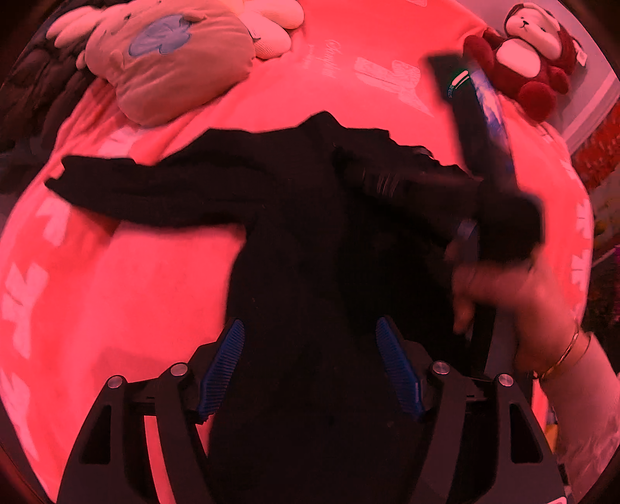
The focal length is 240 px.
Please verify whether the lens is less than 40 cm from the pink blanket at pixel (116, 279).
yes
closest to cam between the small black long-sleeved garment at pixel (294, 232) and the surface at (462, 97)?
The closer one is the surface at (462, 97).
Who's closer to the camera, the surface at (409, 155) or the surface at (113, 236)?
The surface at (113, 236) is closer.
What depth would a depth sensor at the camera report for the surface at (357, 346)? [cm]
Somewhere near 17.2 cm.
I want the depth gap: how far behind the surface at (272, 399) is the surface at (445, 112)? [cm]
Close to 38.6 cm.
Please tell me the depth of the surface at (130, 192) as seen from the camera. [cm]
About 19.3 cm.
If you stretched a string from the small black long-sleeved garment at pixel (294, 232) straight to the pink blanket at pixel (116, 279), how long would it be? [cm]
Somewhere around 17.4 cm.
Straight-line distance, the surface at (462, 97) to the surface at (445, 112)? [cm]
Approximately 66.7 cm.
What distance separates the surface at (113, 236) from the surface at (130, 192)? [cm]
My estimate is 5.0 cm.
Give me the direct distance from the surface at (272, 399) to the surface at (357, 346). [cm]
Straight line: 7.5 cm.
